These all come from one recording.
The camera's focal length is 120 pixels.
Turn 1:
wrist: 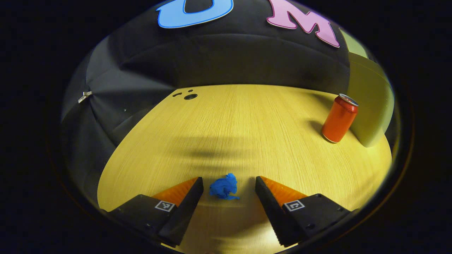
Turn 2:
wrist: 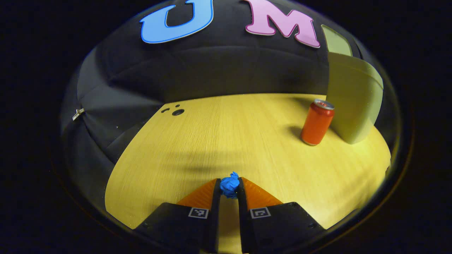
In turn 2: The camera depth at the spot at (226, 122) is 13.6 in.
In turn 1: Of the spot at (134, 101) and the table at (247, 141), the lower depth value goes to the table at (247, 141).
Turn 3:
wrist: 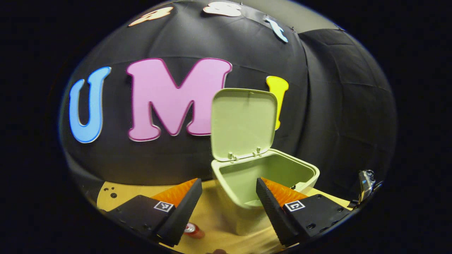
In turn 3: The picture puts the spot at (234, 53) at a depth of 13.0 in.
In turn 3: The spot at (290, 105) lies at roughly 20.9 in from the camera.
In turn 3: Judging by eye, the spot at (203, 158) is 17.0 in from the camera.
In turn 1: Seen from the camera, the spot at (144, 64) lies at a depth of 12.9 in.
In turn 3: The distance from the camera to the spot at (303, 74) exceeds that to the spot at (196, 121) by 6.2 in.
